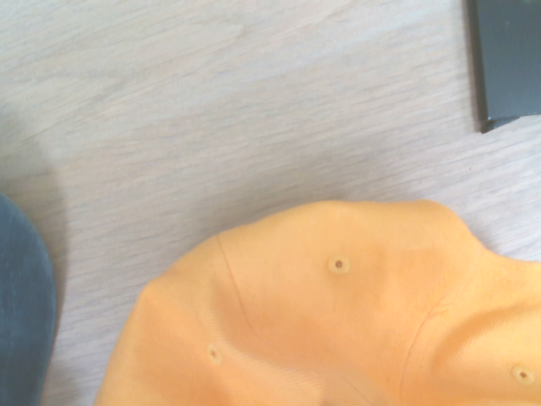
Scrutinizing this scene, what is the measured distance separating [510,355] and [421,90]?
0.374ft

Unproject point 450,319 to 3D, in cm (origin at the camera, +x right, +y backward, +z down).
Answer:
(7.1, -20.5, 4.8)

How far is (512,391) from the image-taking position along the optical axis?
203 millimetres

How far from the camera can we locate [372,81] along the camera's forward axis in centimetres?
22.1

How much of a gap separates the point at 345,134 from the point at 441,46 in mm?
55

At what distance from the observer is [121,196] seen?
0.225 meters

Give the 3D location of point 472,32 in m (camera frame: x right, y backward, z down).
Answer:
(0.085, -0.220, -0.070)

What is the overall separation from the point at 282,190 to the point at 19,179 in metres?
0.114

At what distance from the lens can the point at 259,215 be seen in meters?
0.227

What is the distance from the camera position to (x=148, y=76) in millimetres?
220

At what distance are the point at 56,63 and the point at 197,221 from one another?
89mm

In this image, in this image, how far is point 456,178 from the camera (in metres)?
0.226

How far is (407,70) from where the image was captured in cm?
22.1

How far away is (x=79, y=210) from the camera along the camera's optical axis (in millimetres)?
226

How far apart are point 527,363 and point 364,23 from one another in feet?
0.502

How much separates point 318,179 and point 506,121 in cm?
8.4

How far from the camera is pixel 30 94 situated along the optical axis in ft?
0.722

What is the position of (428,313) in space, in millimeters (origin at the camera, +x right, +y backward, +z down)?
(62, -204, 46)
